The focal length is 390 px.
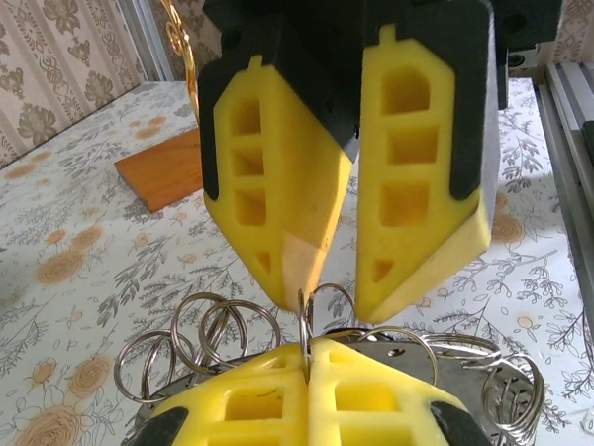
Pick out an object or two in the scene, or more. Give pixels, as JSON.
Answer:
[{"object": "thin silver wire keyring", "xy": [303, 323]}]

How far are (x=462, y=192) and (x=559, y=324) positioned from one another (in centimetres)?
23.3

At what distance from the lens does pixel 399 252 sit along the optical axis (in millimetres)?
83

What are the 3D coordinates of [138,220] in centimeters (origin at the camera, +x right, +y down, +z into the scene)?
(-16.8, -0.3, 40.9)

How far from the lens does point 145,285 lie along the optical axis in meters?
0.331

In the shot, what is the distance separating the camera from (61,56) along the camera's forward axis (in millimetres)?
642

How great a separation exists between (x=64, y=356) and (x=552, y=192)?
430mm

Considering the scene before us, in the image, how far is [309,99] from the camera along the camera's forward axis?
109 mm

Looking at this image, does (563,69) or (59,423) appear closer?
(59,423)

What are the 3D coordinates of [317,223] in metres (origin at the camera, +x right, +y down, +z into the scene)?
(0.006, 0.000, 0.114)

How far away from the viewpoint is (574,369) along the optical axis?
0.737ft

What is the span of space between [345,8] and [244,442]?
0.328 feet

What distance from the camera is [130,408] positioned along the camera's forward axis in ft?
0.808

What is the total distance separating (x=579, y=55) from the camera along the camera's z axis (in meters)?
0.550

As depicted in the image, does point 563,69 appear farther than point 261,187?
Yes

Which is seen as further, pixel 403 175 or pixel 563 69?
pixel 563 69

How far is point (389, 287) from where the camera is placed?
0.085 meters

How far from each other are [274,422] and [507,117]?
20.12 inches
